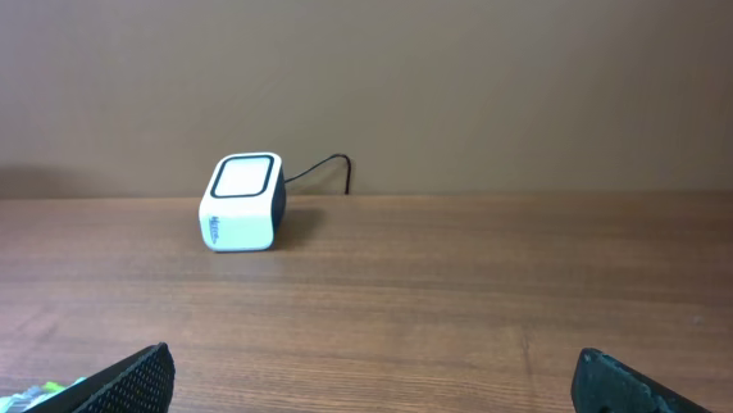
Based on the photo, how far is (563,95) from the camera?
53.6 centimetres

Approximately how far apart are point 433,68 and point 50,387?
0.516 metres

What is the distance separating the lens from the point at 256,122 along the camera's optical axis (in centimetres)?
61.6

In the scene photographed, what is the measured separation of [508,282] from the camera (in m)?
0.409

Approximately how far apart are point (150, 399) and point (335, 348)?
0.275 meters

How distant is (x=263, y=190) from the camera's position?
0.504m

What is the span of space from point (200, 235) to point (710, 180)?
2.269 feet

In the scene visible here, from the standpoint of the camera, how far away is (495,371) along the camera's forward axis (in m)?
0.312

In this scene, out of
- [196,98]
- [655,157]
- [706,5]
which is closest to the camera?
[706,5]

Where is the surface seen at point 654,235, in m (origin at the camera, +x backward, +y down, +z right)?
(-0.466, 0.033, 0.329)

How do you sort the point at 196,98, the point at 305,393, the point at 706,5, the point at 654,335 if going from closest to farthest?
the point at 305,393, the point at 654,335, the point at 706,5, the point at 196,98

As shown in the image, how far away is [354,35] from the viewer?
21.39 inches

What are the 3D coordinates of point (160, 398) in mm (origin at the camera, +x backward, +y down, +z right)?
(-90, 42, -45)

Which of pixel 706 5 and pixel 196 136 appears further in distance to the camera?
pixel 196 136

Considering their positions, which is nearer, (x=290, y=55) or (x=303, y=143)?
(x=290, y=55)

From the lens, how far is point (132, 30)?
1.918ft

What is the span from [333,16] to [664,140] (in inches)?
18.24

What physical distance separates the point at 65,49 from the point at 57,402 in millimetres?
718

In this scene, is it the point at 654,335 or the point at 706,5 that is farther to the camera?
the point at 706,5

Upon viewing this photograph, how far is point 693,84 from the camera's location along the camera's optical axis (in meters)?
0.507

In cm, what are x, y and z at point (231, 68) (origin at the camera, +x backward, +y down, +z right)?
(-58.6, -19.3, -18.9)

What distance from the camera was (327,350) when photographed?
348 millimetres

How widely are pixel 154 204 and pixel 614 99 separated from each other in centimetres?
68.3
